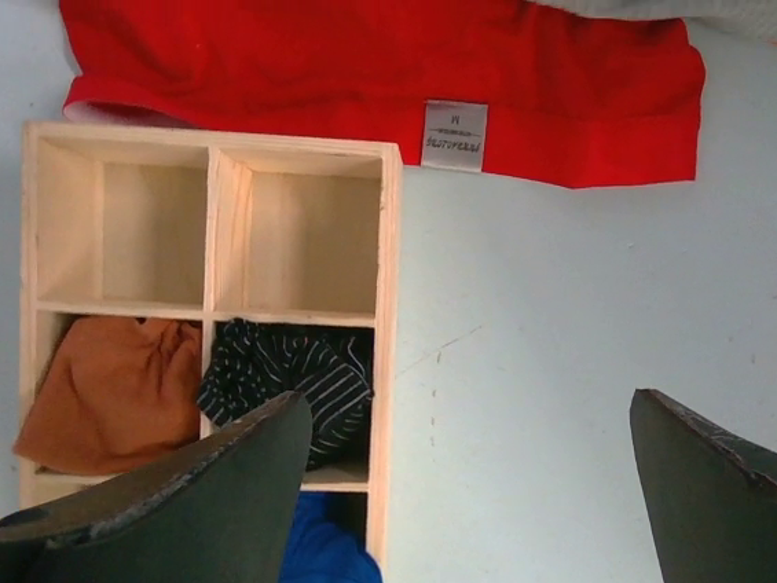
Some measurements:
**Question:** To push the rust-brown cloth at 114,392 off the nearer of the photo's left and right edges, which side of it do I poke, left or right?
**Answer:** Right

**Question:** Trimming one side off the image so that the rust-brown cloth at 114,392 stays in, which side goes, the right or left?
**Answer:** Right

